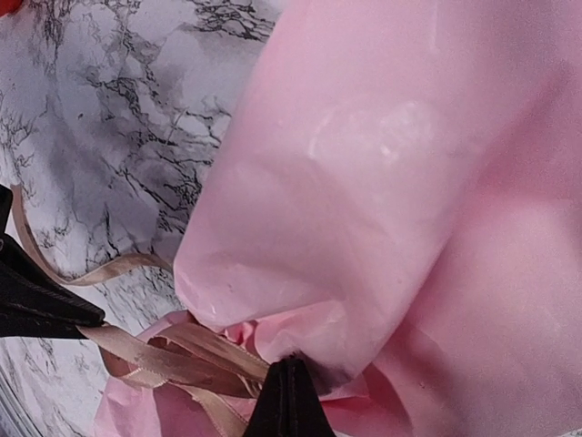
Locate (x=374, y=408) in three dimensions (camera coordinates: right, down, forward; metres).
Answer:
(0.033, 0.070, 0.097)

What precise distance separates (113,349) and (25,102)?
245 mm

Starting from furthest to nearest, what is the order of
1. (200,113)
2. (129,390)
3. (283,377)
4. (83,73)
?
(83,73) > (200,113) > (129,390) > (283,377)

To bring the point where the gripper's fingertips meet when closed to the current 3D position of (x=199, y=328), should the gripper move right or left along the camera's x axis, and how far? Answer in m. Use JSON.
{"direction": "left", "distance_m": 0.029}

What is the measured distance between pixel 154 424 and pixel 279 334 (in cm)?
6.3

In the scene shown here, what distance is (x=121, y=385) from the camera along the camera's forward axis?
0.360 feet

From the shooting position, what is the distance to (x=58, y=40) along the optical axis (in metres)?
0.192

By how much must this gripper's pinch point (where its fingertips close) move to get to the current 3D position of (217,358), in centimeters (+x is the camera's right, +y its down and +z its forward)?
(-2.3, -0.4, 0.4)

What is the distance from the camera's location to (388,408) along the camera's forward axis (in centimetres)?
9.5

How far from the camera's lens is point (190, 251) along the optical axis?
0.088 meters

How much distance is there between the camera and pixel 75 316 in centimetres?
9.7

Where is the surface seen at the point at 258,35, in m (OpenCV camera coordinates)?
(-0.013, -0.095, 0.146)

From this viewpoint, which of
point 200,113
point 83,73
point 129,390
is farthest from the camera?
point 83,73

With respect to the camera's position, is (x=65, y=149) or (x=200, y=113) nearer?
(x=200, y=113)

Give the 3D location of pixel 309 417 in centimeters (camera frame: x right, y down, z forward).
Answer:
(0.6, 4.7, 6.3)

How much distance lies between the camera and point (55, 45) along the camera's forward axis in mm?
192

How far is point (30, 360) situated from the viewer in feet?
0.625

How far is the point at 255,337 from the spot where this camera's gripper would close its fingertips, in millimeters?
17

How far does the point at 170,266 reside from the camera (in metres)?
0.153

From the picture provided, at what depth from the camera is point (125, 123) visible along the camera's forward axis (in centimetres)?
16.4

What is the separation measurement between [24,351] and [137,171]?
20.9 centimetres

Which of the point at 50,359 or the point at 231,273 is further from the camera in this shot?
the point at 50,359

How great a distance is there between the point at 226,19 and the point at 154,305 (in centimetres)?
16.2

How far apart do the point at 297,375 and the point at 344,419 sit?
3.6 centimetres

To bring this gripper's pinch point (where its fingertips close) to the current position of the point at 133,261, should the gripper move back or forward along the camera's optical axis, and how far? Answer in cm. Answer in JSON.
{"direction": "forward", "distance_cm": 6.5}

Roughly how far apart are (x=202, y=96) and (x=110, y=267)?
107mm
